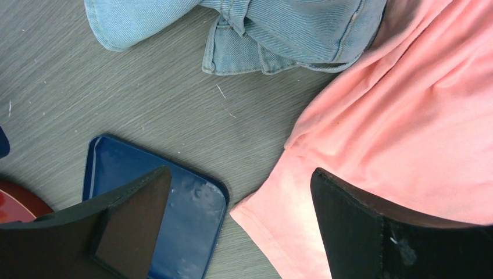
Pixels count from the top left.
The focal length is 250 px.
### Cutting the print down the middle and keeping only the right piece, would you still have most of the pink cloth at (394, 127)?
yes

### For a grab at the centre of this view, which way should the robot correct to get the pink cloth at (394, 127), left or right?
right

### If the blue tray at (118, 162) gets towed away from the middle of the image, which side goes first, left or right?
left

